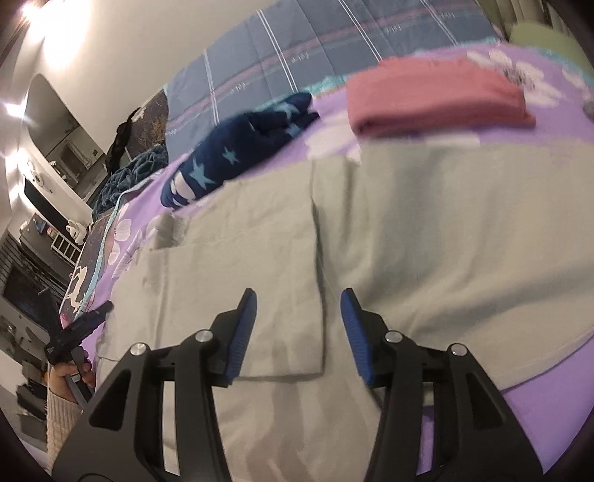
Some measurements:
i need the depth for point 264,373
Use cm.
12.3 centimetres.
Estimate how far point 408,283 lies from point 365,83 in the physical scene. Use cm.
24.2 centimetres.
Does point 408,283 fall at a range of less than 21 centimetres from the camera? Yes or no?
Yes.
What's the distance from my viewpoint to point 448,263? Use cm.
9.9 centimetres.
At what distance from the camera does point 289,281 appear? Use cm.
15.2 centimetres.
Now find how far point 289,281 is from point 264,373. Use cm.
6.4 centimetres.
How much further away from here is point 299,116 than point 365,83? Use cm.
11.0 centimetres.
